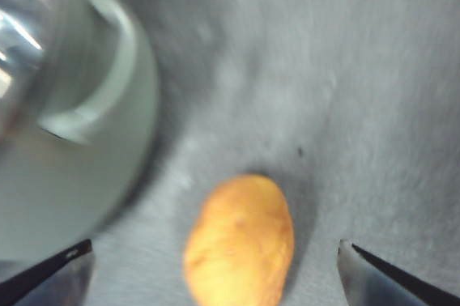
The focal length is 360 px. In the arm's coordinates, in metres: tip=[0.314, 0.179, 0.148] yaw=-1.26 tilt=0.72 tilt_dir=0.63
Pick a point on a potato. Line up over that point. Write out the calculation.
Potato: at (238, 252)
Where the gripper would land: (248, 262)
Gap right in the image ≈ -0.005 m
Gap up in the image ≈ 0.006 m
Image right, in the arm's axes = (cos(yaw), sin(yaw)) = (cos(-1.26), sin(-1.26)) = (0.306, -0.952)
Image up, in the arm's axes = (-sin(yaw), cos(yaw)) = (0.952, 0.306)
Move = gap right × image right + gap up × image up = -0.005 × (0.306, -0.952) + 0.006 × (0.952, 0.306) = (0.004, 0.007) m
Goal = tip + move = (0.314, 0.179) + (0.004, 0.007) = (0.318, 0.186) m
Distance to move = √(0.004² + 0.007²) = 0.008 m
Lined up before the move (within 0.02 m)? 0.008 < 0.02, so yes
